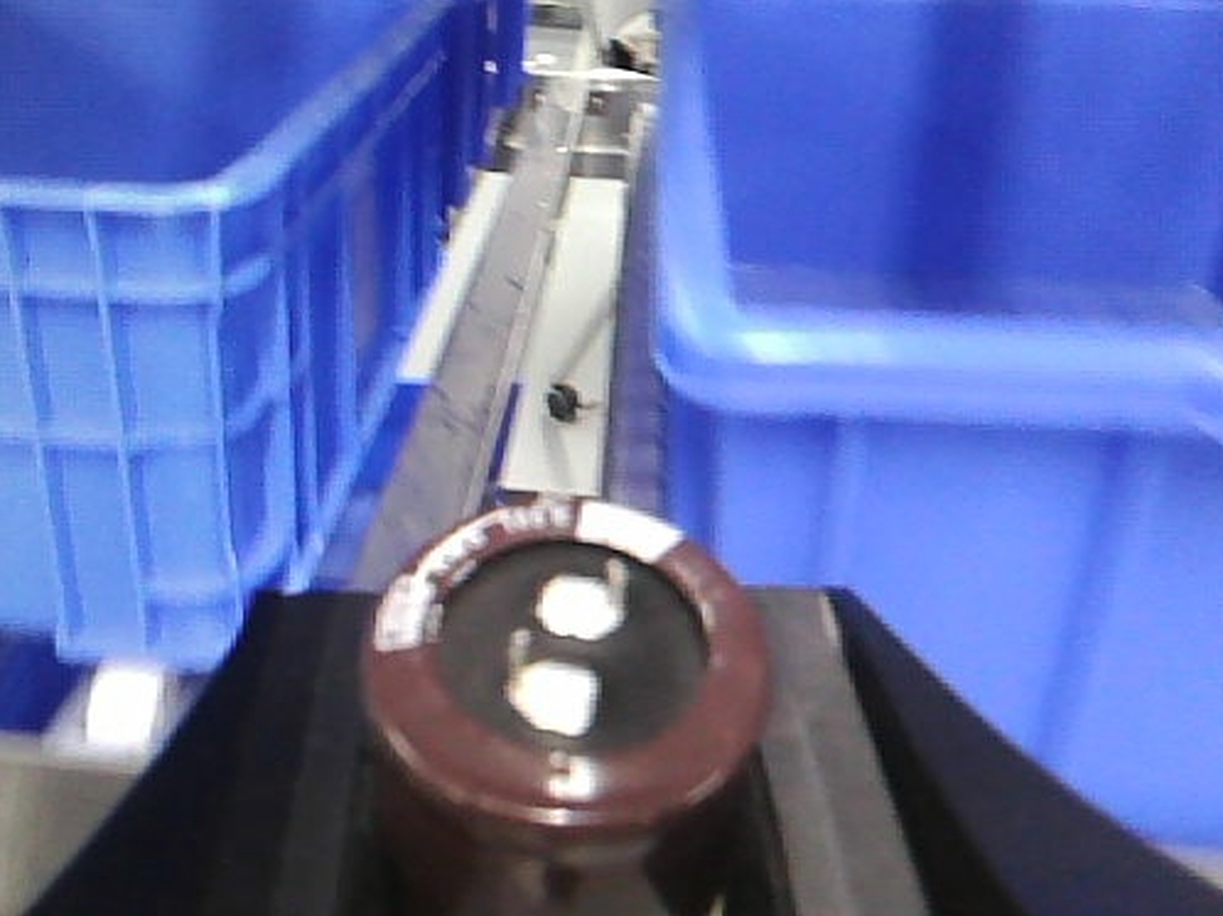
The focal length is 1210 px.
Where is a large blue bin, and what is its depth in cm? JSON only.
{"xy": [1000, 246], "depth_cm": 70.3}
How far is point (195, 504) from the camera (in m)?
0.390
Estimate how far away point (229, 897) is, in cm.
7.5
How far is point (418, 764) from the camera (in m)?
0.080
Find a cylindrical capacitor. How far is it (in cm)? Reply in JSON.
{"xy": [568, 659], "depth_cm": 8.8}
